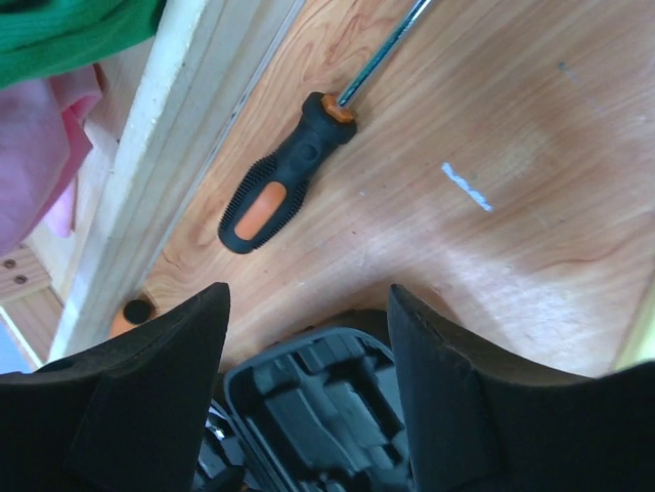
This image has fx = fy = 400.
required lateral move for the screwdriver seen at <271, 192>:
Left
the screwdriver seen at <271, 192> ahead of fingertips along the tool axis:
53 millimetres
